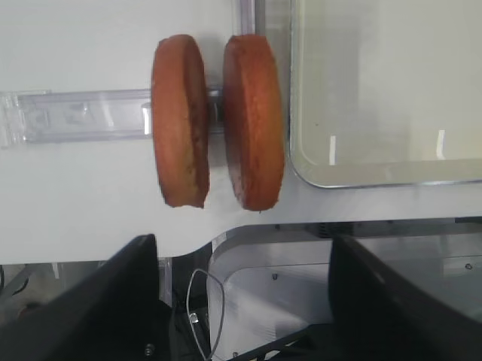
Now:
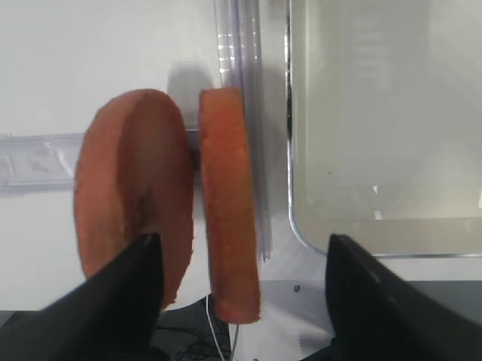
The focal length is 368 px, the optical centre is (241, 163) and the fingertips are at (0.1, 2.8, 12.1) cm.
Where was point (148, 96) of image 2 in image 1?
[190, 42]
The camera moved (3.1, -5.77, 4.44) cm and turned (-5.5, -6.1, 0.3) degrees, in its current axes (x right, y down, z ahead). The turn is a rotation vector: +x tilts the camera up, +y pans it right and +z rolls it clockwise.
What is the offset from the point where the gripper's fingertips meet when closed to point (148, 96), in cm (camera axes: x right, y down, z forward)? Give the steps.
Same point in image 1: (190, 42)
Lens distortion: small
Without the rotation = (190, 42) rotated by (5.5, 6.1, -0.3) degrees = (228, 3)
Parallax in y = 3 - 96 = -93 px
Pixels from centre = 3 - 163 = -160 px
Depth = (focal length · move down - pixels from centre · move ahead) / parallax = (368 · (-5.77) - (-160) · 4.44) / (-93) = (-2123.36 - (-710.4)) / (-93) = -1412.96 / (-93) = 15.2 cm
Right of the camera = (x - centre x) · depth / focal length = (148 - 241) · 15.2 / 368 = -3.8 cm
Down from the camera = (y - centre y) · depth / focal length = (96 - 163) · 15.2 / 368 = -2.8 cm
Offset = (right, down, depth) - fingertips = (-3.8, -2.8, 15.2) - (0.1, 2.8, 12.1) = (-3.9, -5.6, 3.1) cm
Between the fingers? no
